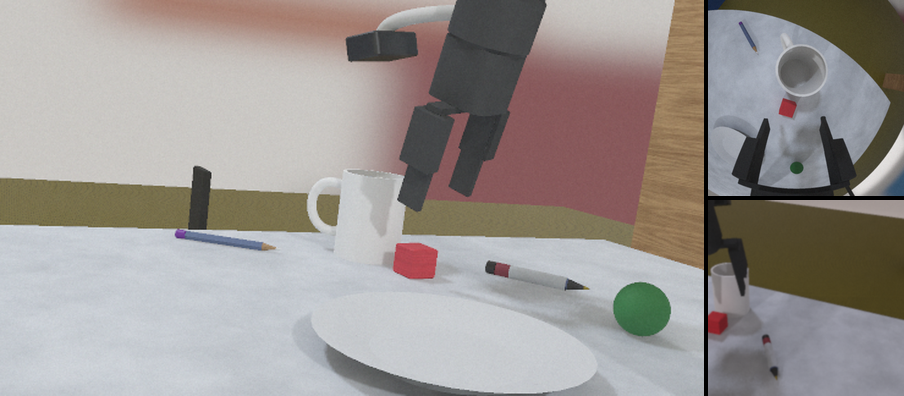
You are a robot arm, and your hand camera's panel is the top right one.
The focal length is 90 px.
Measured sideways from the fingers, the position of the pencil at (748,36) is 4 inches to the left.
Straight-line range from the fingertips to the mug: 5 inches.
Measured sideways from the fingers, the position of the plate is 8 inches to the left.
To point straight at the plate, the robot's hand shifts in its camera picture down.
